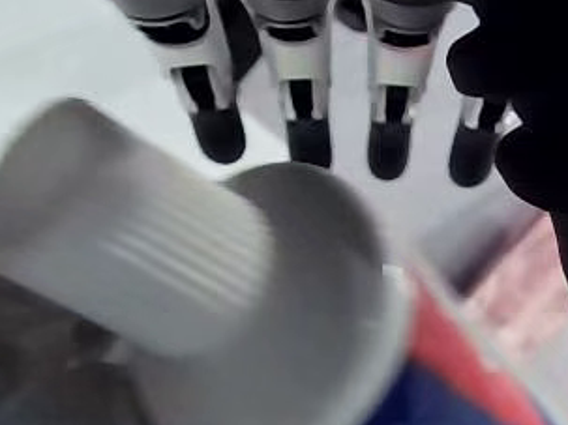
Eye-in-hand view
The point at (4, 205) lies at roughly 0.085 meters from the camera.
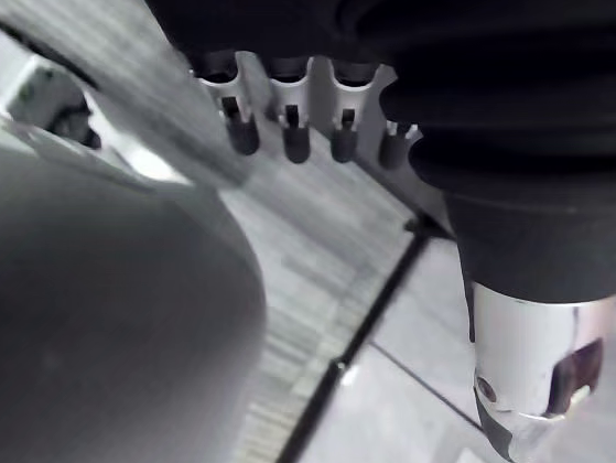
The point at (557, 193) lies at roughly 0.047 meters from the camera.
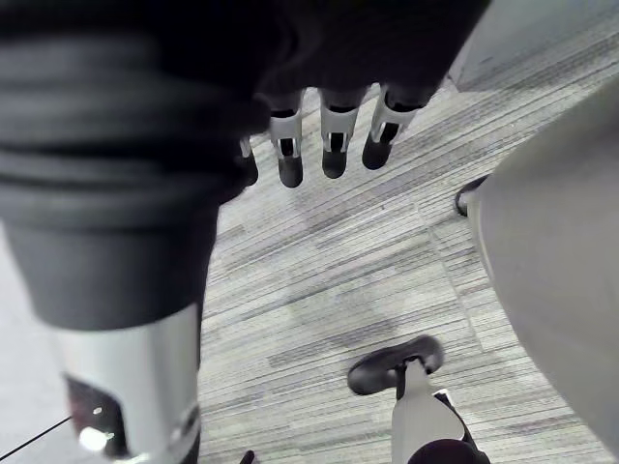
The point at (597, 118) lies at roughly 0.129 meters from the camera.
